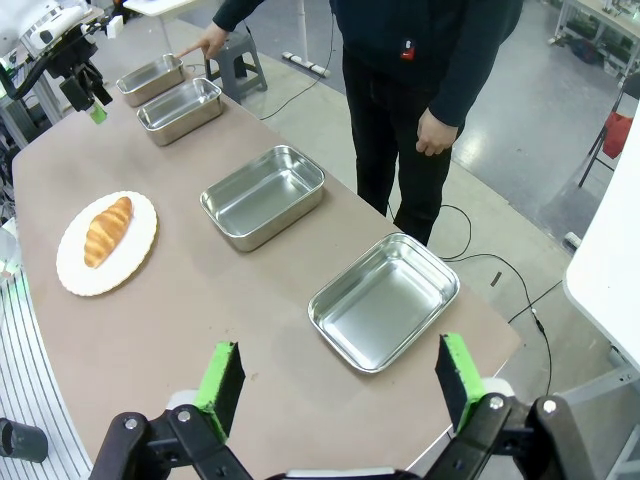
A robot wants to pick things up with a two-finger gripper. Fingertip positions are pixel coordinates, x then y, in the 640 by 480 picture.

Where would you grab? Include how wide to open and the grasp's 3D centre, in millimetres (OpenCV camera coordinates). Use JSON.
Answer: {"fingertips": [[426, 308], [444, 327]], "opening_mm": 37, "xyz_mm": [154, 96, 464]}

